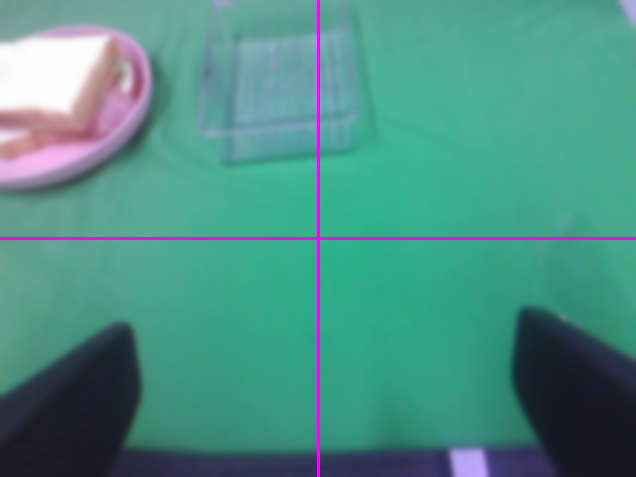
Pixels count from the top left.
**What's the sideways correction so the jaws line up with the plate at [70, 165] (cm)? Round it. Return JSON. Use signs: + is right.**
{"right_cm": -20}

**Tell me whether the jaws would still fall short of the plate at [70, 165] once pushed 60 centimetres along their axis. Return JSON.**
{"result": false}

